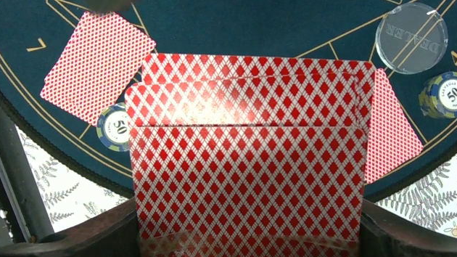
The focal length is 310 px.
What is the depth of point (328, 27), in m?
0.287
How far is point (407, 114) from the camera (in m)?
0.290
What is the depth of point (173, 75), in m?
0.085
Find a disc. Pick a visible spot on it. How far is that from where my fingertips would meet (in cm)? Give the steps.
Where the fingertips would meet: at (247, 180), depth ≈ 14.9 cm
Disc: at (411, 37), depth ≈ 28.4 cm
Forward = object depth - fingertip depth = 28.4 - 14.9 = 13.5 cm
Right of the fingertips ≈ 14.9 cm
Down from the fingertips ≈ -11.4 cm
Distance = √(forward² + right² + down²) = √(13.5² + 14.9² + (-11.4)²) = 23.1 cm
